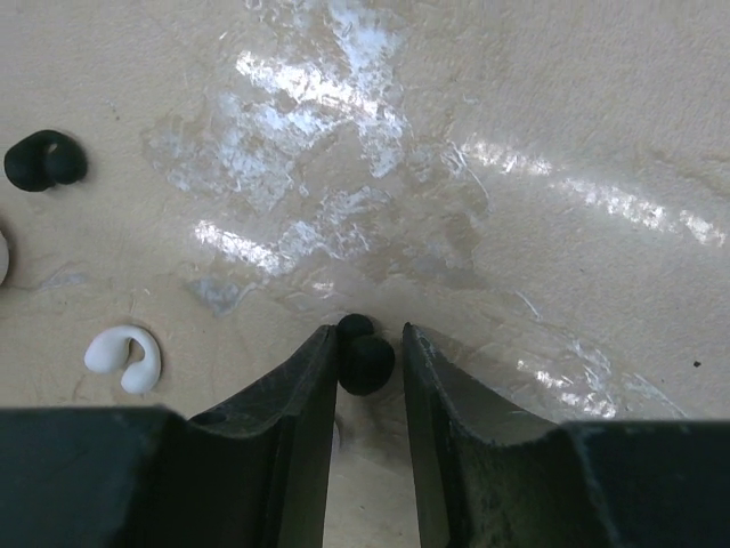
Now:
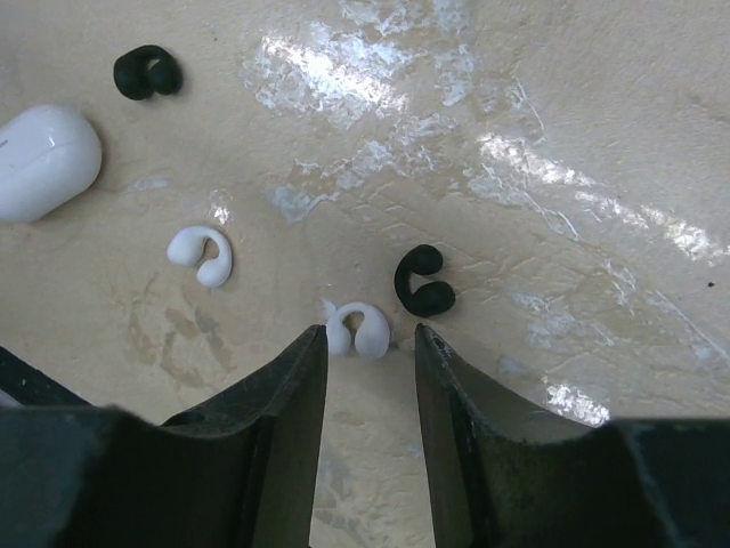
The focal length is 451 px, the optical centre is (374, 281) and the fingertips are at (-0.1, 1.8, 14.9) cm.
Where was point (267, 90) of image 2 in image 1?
[179, 171]
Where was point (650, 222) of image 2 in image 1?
[620, 296]
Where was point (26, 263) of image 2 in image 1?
out of view
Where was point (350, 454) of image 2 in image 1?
out of view
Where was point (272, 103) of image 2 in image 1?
[185, 185]
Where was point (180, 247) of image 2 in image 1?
[99, 354]
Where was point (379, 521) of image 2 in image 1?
out of view
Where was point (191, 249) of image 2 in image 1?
[111, 355]
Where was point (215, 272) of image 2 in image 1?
[141, 377]
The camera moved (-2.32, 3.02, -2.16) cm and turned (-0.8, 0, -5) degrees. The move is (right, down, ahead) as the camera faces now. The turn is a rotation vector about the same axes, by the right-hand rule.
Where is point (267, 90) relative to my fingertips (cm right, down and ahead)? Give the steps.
Match in image 1: (179, 171)
Lens distortion: small
Without the rotation = (179, 171) rotated by (0.8, 0, 5) degrees = (189, 148)
Shift in x = 189 - 267 = -78 px
Pixels from centre = 189 - 374 = -185 px
Depth = (focal length * move right - pixels from centre * move ahead) / shift = (451 * (-2.32) - (-185) * (-2.16)) / (-78) = (-1046.32 - 399.6) / (-78) = -1445.92 / (-78) = 18.5 cm
Right of the camera = (x - centre x) * depth / focal length = (267 - 374) * 18.5 / 451 = -4.4 cm
Down from the camera = (y - centre y) * depth / focal length = (90 - 281) * 18.5 / 451 = -7.8 cm
From the fingertips = (right, down, depth) - fingertips = (-4.4, -7.8, 18.5) - (-0.1, 1.8, 14.9) = (-4.3, -9.6, 3.6) cm
Is that point where the fingertips would close? no
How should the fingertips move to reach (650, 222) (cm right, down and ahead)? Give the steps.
Match in image 1: (620, 296)
Lens distortion: small
Without the rotation = (620, 296) rotated by (0.8, 0, 5) degrees = (618, 311)
Shift in y = 311 - 222 = 89 px
Pixels from centre = 311 - 281 = 30 px
Depth = (focal length * move down - pixels from centre * move ahead) / shift = (451 * 3.02 - 30 * (-2.16)) / 89 = (1362.02 - (-64.8)) / 89 = 1426.82 / 89 = 16.0 cm
Right of the camera ≈ 10.0 cm
Down from the camera ≈ -2.1 cm
From the fingertips = (right, down, depth) - fingertips = (10.0, -2.1, 16.0) - (-0.1, 1.8, 14.9) = (10.1, -3.9, 1.1) cm
Is that point where the fingertips would close? no
